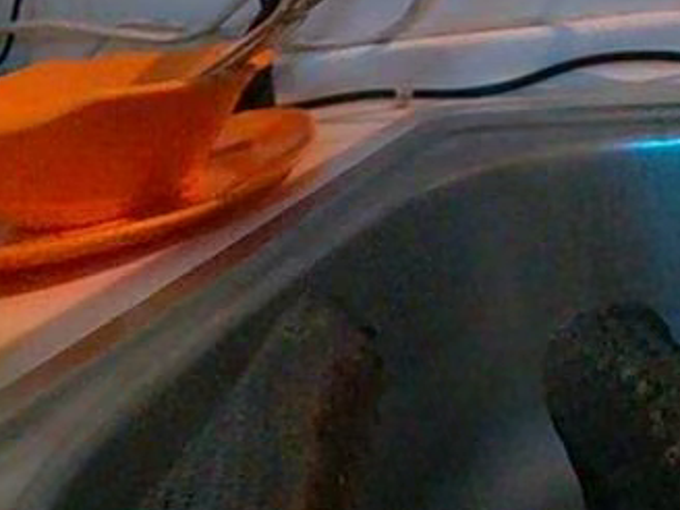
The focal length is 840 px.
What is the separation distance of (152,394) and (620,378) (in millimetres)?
173

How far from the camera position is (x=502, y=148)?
37.2 centimetres

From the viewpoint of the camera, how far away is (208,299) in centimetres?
27.8

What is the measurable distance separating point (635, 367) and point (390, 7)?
0.420 m

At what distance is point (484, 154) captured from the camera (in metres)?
0.370

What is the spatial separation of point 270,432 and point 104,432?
156mm

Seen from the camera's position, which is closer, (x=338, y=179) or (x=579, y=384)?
(x=579, y=384)

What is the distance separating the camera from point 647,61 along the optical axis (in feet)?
1.351

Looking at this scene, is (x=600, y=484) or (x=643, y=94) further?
(x=643, y=94)

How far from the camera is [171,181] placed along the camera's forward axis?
0.367 m

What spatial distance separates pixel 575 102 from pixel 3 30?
1.423 feet

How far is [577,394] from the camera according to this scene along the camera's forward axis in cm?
8.7

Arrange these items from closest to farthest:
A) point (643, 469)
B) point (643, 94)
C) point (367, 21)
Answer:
point (643, 469)
point (643, 94)
point (367, 21)

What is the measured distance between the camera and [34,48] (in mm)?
632

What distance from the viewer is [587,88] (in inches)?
16.76

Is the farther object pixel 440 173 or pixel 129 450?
pixel 440 173

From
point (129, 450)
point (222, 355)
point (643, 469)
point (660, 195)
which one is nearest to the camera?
point (643, 469)

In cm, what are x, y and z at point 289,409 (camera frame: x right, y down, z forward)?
(-0.4, 1.4, 7.4)

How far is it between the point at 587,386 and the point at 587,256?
0.947 feet

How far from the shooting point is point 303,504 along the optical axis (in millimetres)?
65

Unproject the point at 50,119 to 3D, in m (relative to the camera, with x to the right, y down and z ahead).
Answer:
(-0.100, -0.047, 0.300)

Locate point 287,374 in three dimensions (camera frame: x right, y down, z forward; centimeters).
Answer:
(-0.5, 1.1, 7.9)

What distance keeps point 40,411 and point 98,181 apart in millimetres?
139
